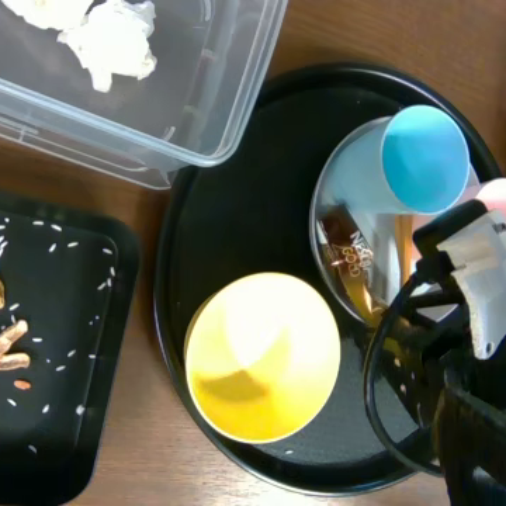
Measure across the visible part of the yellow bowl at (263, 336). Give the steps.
True size ≈ 12.0 cm
Edges: (262, 273), (262, 442)
Size in pixels = 442 - 273 = 169 px
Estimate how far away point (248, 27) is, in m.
0.292
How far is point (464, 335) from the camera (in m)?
0.259
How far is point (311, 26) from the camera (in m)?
0.391
